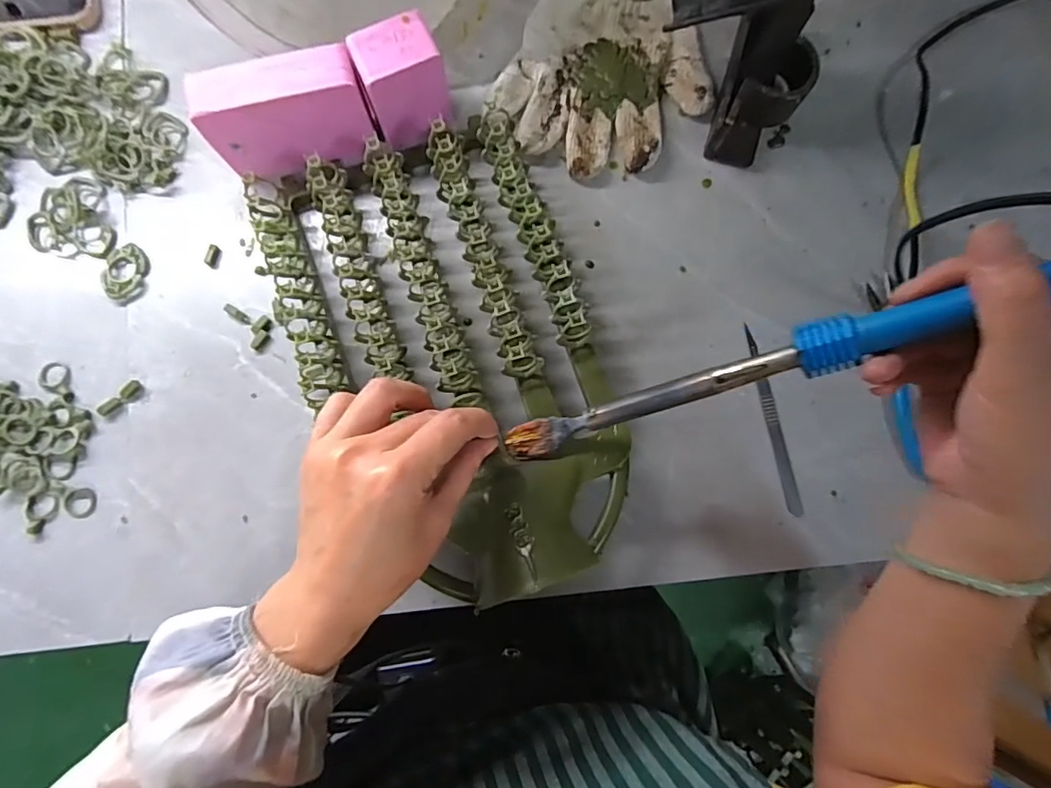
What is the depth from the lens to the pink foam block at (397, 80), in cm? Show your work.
Edges: (378, 22), (425, 142)
Physical size across the line of sight ≈ 9.2 cm
Apparent size = √((425 − 378)² + (142 − 22)²) = 129 px
Focal length ≈ 530 px
Distance from the camera = focal length × physical size ÷ apparent size = 530 × 9.2 ÷ 129 = 37.8 cm
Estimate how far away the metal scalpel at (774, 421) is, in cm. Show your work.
Edges: (746, 325), (797, 517)
Physical size across the line of sight ≈ 14.8 cm
Apparent size = √((797 − 746)² + (517 − 325)²) = 199 px
Distance from the camera = focal length × physical size ÷ apparent size = 530 × 14.8 ÷ 199 = 39.4 cm
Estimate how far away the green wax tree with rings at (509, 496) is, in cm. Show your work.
Edges: (438, 122), (570, 580)
Physical size across the line of sight ≈ 32.2 cm
Apparent size = √((570 − 438)² + (580 − 122)²) = 477 px
Distance from the camera = focal length × physical size ÷ apparent size = 530 × 32.2 ÷ 477 = 35.8 cm
